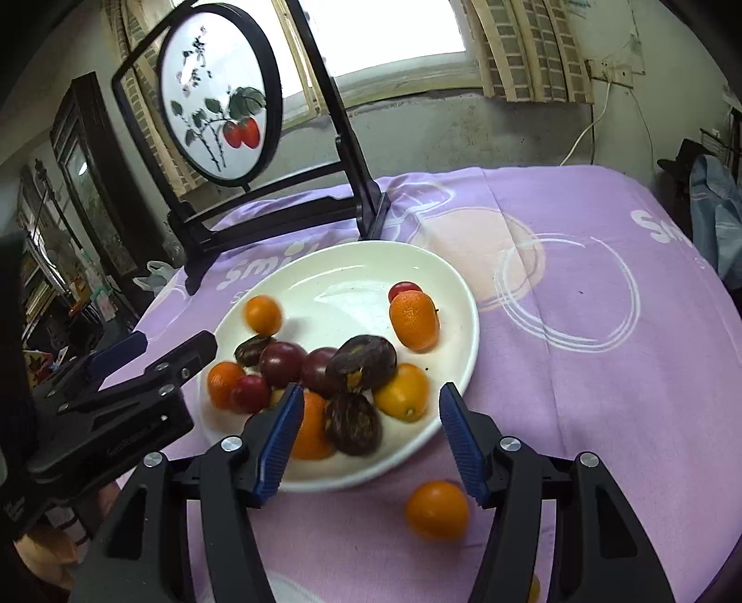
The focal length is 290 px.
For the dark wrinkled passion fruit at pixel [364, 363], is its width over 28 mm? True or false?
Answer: True.
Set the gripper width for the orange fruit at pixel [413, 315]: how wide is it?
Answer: The orange fruit at pixel [413, 315] has a width of 34 mm.
